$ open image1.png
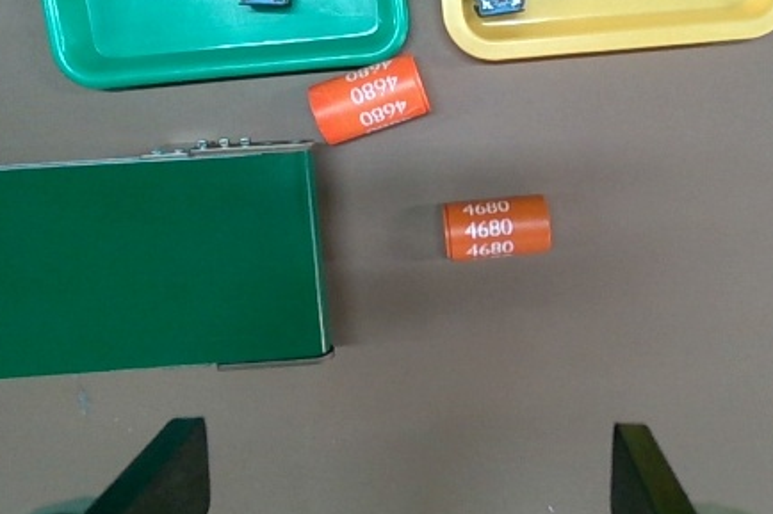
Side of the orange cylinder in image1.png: right.
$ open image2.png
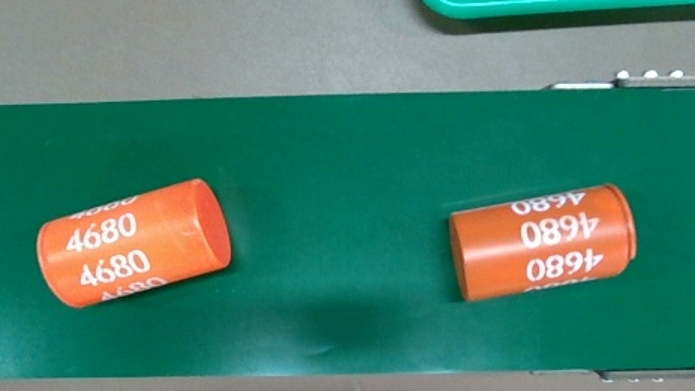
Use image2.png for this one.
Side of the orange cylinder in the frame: left.
